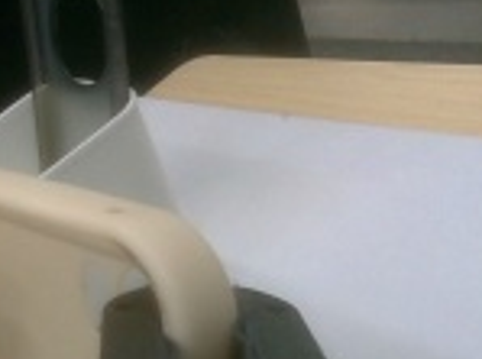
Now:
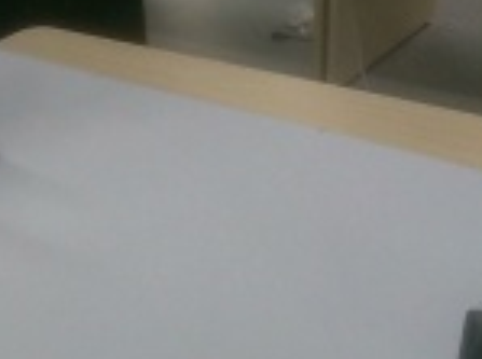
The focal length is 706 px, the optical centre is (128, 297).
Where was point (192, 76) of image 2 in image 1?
[404, 88]
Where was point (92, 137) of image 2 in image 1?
[302, 204]
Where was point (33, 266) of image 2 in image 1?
out of view
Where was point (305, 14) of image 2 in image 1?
out of view
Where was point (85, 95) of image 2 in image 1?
[279, 144]
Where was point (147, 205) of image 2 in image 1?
[400, 300]
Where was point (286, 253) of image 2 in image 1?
out of view
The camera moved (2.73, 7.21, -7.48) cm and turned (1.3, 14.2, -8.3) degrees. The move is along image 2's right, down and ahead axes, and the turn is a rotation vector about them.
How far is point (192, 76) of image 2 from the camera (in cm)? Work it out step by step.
Match in image 1: (404, 88)
Lens distortion: small
Without the rotation = (404, 88) rotated by (-1.3, -14.2, 8.3) degrees = (240, 145)
Shift in y = 145 - 76 = 69 px
Pixels from centre = 145 - 297 = -152 px
Depth = (focal length · move down - pixels from centre · move ahead) / shift = (706 · 7.21 - (-152) · (-7.48)) / 69 = (5090.26 - 1136.96) / 69 = 3953.3 / 69 = 57.3 cm
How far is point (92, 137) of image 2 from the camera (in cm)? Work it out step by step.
Match in image 1: (302, 204)
Lens distortion: small
Without the rotation = (302, 204) rotated by (-1.3, -14.2, 8.3) degrees = (134, 236)
Shift in y = 236 - 137 = 99 px
Pixels from centre = 236 - 297 = -61 px
Depth = (focal length · move down - pixels from centre · move ahead) / shift = (706 · 7.21 - (-61) · (-7.48)) / 99 = (5090.26 - 456.28) / 99 = 4633.98 / 99 = 46.8 cm
